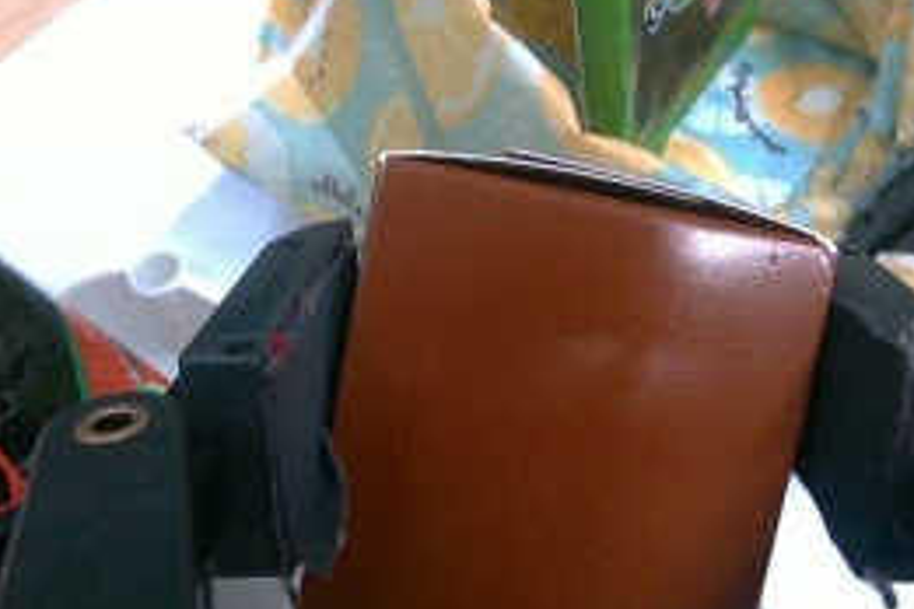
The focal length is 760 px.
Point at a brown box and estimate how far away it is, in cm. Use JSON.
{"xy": [593, 313], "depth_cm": 8.2}
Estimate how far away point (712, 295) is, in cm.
8.1
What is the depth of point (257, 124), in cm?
21.6
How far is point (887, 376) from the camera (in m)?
0.074
